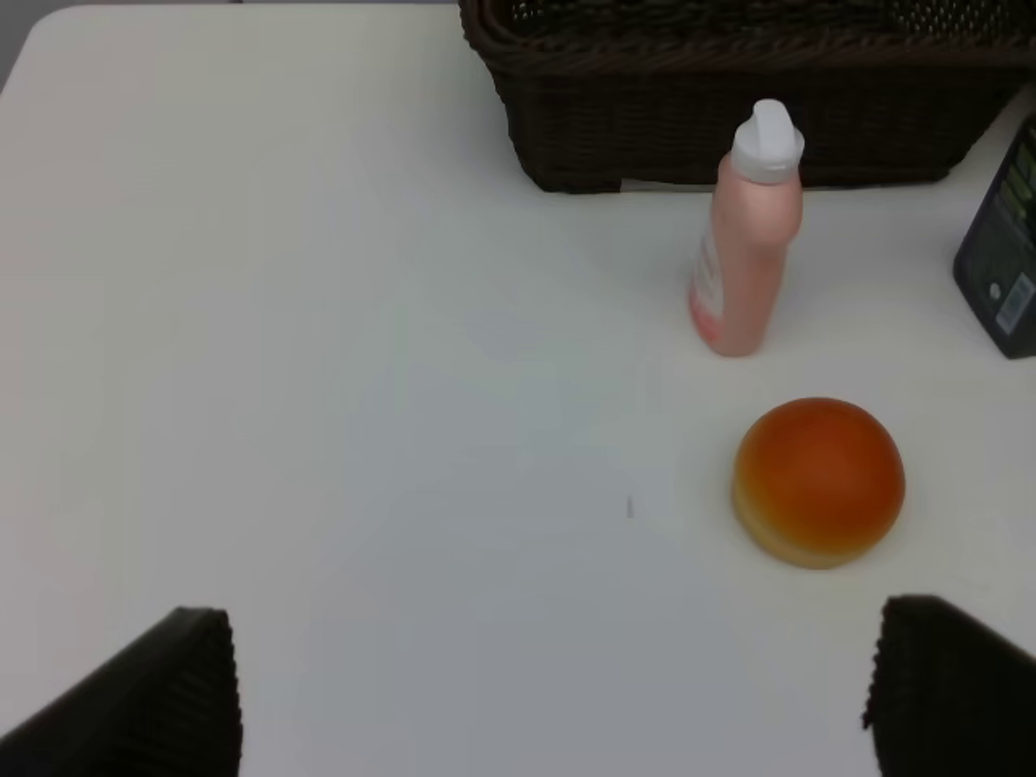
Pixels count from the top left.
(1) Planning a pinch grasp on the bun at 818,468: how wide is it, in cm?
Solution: about 6.5 cm
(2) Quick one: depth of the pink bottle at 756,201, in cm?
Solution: about 40.8 cm
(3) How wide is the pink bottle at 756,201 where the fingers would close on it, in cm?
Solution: about 3.6 cm
